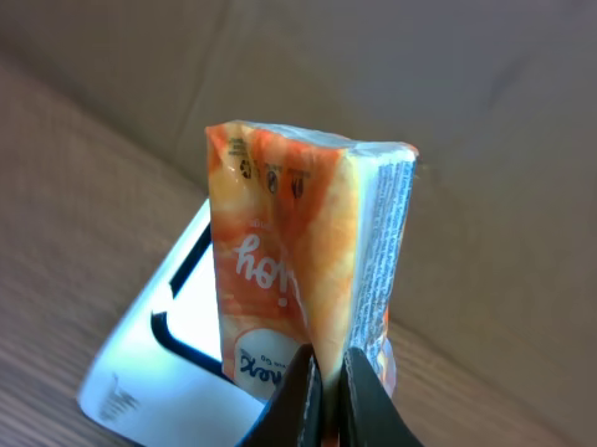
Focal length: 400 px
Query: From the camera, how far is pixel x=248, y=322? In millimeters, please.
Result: Looks like 103 millimeters.
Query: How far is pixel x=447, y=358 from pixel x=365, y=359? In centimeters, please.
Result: ~28.0 centimeters
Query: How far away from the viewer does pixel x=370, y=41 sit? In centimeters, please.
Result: Maybe 21.2 centimeters.
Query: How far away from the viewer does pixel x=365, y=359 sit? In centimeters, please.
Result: 8.3 centimeters or so.
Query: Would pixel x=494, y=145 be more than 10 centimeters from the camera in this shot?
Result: Yep
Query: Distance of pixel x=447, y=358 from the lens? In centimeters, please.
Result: Approximately 32.7 centimeters.
